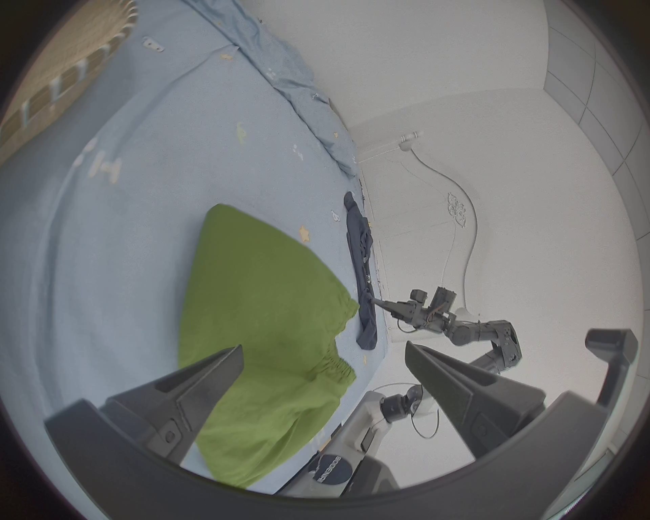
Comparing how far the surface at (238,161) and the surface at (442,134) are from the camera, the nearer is the surface at (238,161).
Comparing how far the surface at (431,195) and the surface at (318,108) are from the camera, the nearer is the surface at (318,108).
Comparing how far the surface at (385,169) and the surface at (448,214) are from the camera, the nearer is the surface at (448,214).
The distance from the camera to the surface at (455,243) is 84.9 cm.
